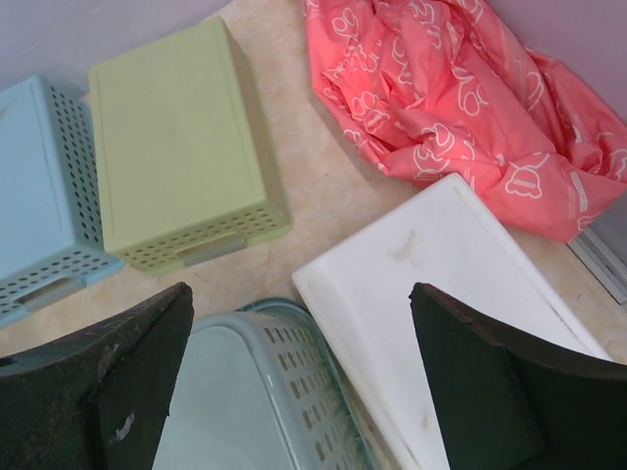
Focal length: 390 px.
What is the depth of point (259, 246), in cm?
47.4
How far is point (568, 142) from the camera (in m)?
0.355
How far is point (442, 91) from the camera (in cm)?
39.5
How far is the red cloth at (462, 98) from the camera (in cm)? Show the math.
True size ≈ 18.7 cm
Opposite edges: (399, 178), (514, 34)
Apparent size = √((514 - 399)² + (178 - 34)²) = 184 px
Depth = focal length · true size / apparent size = 390 · 18.7 / 184 = 39.6 cm
